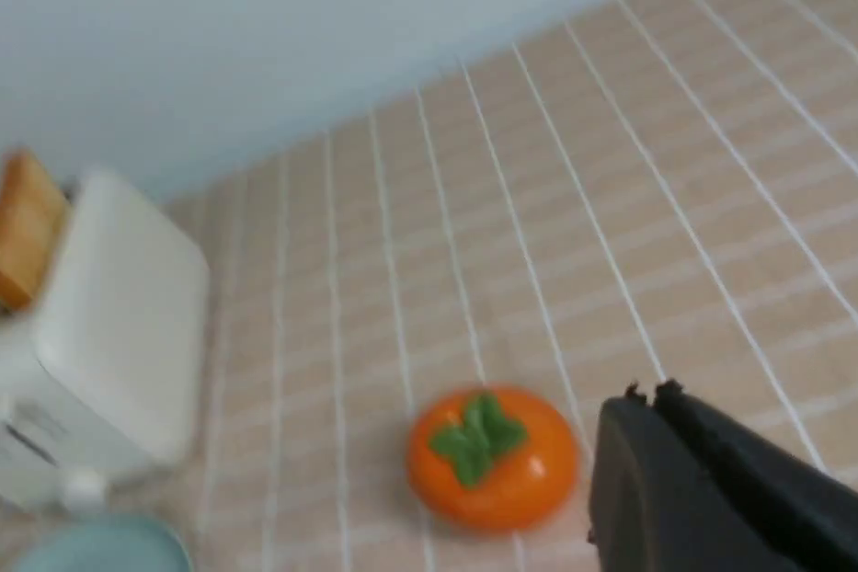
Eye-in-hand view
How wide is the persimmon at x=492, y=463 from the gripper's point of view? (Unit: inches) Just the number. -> 3.3
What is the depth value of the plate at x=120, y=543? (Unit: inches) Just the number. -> 21.0
